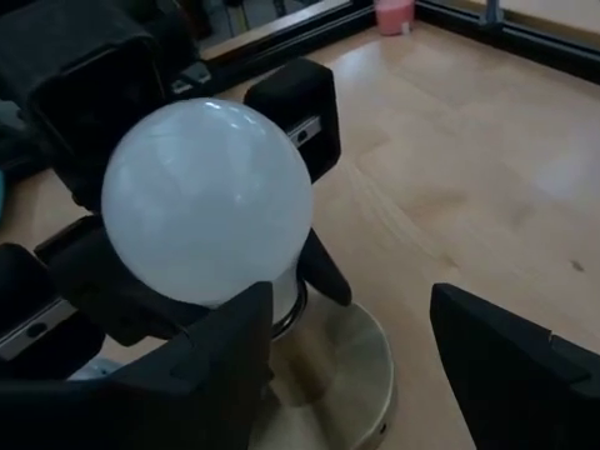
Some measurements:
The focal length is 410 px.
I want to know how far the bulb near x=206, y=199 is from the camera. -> Depth: 4.2 inches.
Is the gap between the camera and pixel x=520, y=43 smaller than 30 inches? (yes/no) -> Yes
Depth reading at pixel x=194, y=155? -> Depth: 4.2 inches.
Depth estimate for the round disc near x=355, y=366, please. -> About 8.0 inches.
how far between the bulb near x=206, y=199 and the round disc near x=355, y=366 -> Close to 5.3 inches.
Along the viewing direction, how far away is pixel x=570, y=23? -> Estimated at 16.3 inches.
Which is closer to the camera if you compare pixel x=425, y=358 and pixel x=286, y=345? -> Looks like pixel x=286, y=345.
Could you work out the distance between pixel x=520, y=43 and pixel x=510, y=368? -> Roughly 16.8 inches in a straight line.
